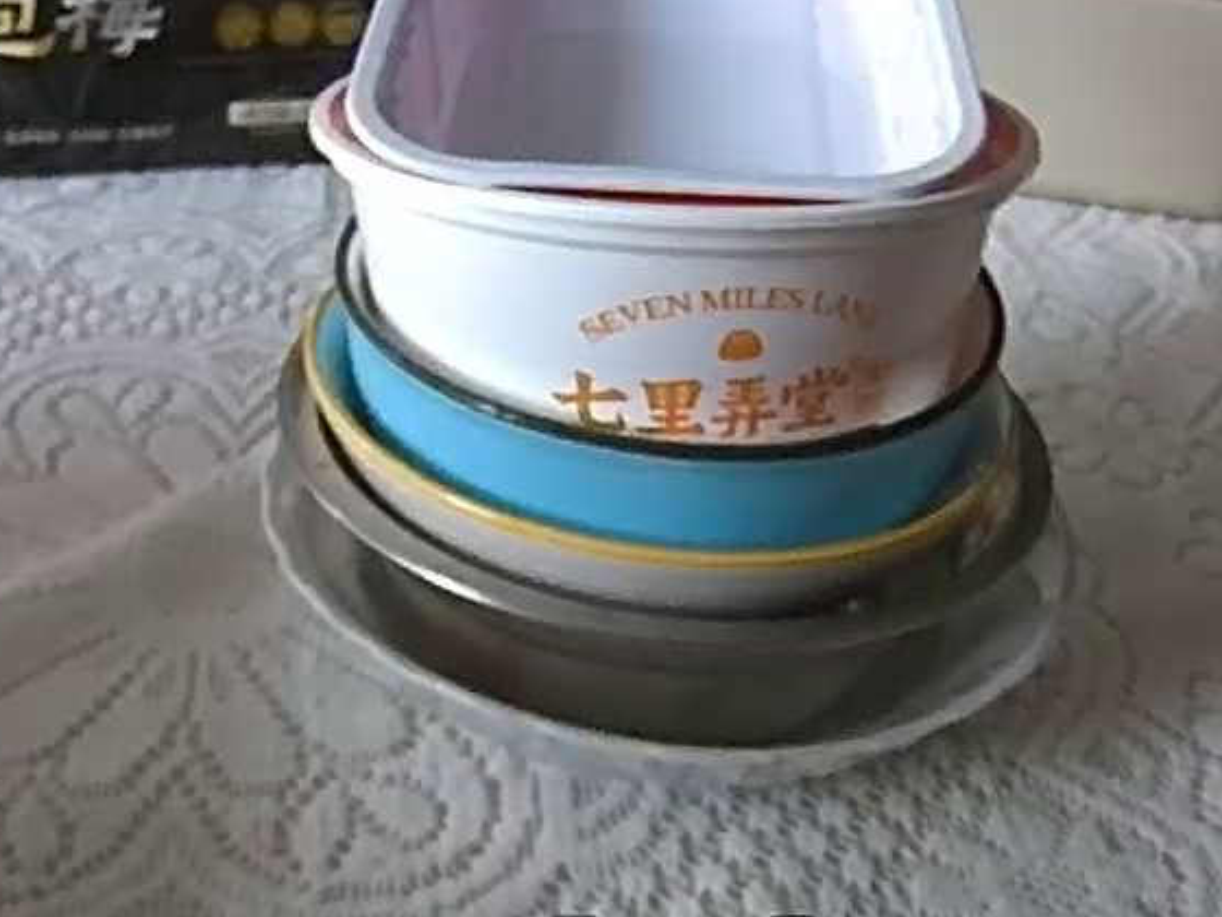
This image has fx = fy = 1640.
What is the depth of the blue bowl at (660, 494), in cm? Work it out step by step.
True span ≈ 12.2 cm
Edge pixels: (349, 407), (959, 471)
Span in the image = sqrt((959 - 349)^2 + (471 - 407)^2) = 613 px
Distance = focal length * true span / span in the image = 1640 * 12.2 / 613 = 32.6 cm
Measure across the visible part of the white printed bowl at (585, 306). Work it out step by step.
True span ≈ 11.8 cm
Edge pixels: (362, 258), (979, 272)
Span in the image = sqrt((979 - 362)^2 + (272 - 258)^2) = 617 px
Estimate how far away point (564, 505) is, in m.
0.300
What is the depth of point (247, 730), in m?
0.352
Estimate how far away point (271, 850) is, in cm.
32.6
